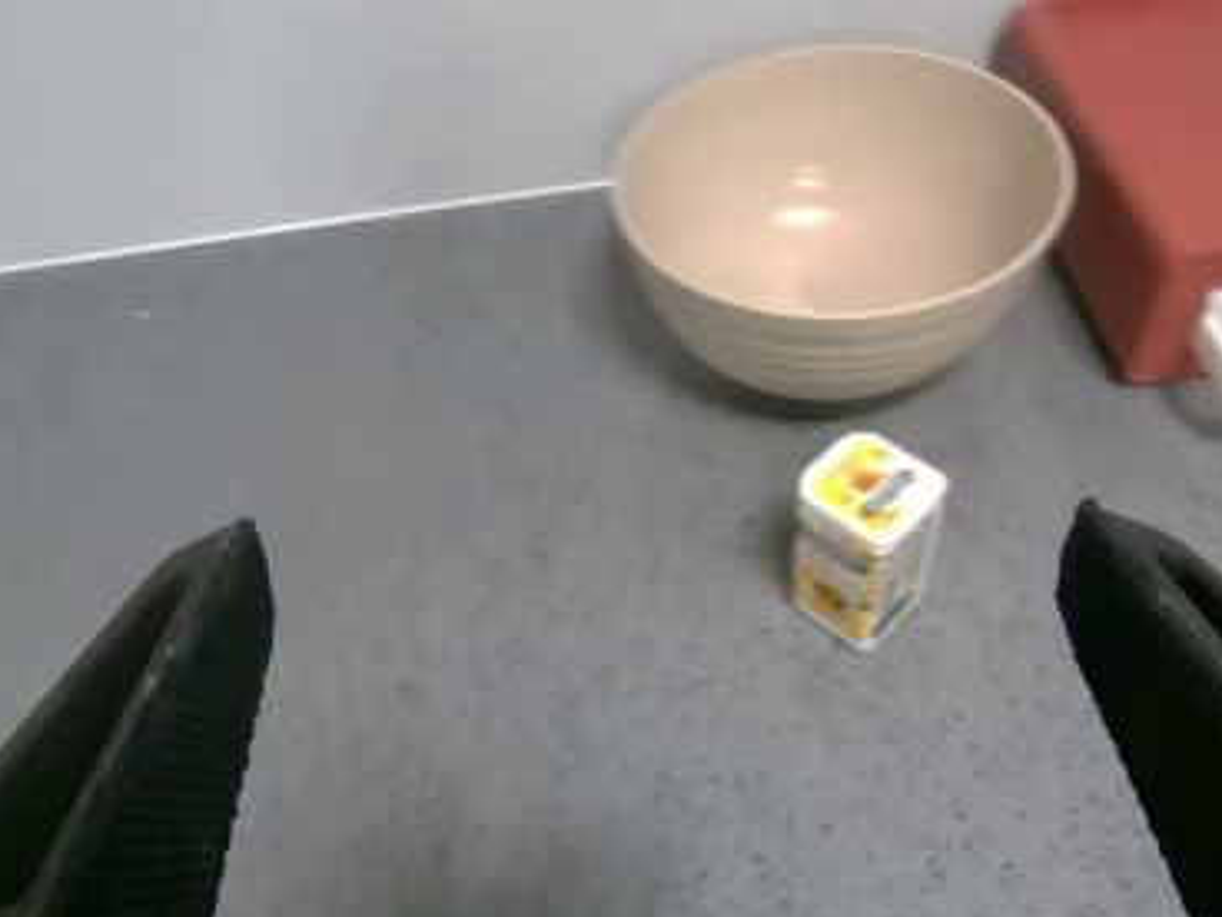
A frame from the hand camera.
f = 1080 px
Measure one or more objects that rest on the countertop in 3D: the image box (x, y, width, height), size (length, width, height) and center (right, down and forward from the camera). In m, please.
small yellow white box: [790, 432, 156, 219]; [0.049, 0.047, 0.079]; [0.100, 0.041, 0.426] m

